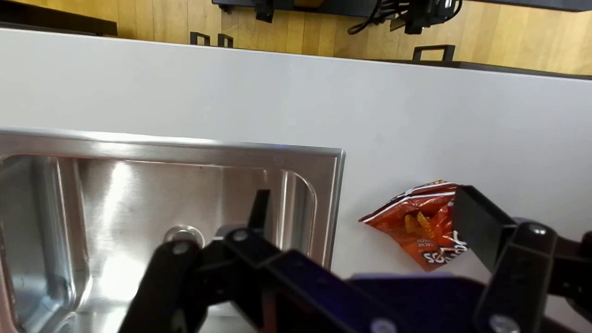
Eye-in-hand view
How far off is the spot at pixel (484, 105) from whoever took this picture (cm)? approx. 43.1 cm
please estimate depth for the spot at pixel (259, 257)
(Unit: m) approx. 0.100 m
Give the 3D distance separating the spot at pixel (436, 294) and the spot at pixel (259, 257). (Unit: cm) approx. 4.9 cm
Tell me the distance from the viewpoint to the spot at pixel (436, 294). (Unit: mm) approx. 87 mm
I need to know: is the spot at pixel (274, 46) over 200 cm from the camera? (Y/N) N
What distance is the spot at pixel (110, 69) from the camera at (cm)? approx. 40.1 cm
